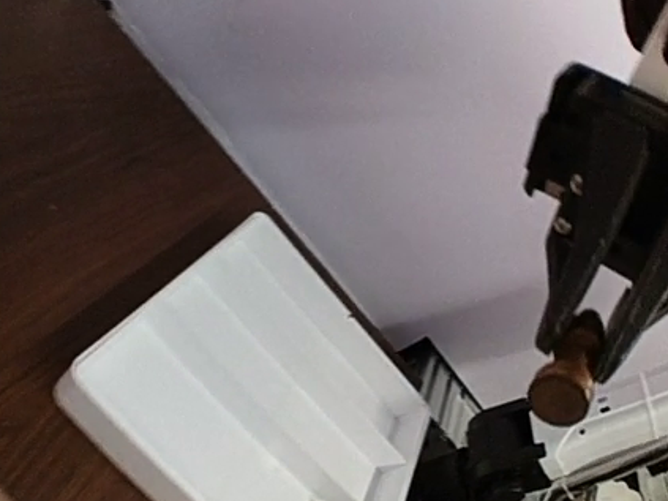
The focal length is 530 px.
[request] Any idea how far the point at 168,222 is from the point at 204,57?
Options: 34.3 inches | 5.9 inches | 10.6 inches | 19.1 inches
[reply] 10.6 inches
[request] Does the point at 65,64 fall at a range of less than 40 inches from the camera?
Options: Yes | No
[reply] Yes
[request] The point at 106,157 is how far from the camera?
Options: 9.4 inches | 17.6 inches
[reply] 17.6 inches
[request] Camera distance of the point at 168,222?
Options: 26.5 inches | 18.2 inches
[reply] 18.2 inches
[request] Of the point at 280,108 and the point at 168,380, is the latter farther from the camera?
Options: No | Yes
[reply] No
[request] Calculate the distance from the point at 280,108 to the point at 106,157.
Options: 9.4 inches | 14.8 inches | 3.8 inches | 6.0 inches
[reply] 9.4 inches
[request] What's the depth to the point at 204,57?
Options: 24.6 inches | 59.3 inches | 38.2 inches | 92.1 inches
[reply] 24.6 inches
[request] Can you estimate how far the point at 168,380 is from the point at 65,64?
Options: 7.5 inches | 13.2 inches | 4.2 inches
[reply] 13.2 inches
